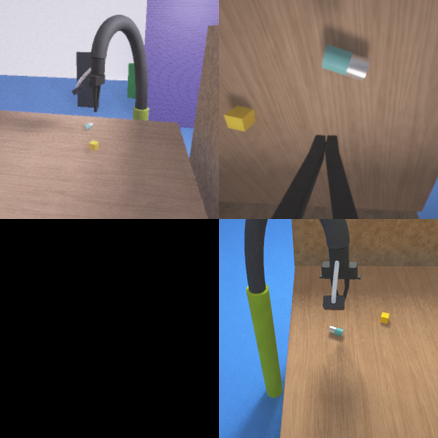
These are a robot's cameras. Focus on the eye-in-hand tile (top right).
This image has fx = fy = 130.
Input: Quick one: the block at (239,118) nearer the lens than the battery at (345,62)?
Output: no
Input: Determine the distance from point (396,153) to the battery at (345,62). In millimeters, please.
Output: ~199 mm
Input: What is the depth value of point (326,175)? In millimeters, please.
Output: ~313 mm
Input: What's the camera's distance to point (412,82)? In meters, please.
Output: ~0.159 m
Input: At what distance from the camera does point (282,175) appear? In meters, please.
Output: ~0.343 m
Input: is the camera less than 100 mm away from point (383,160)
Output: no
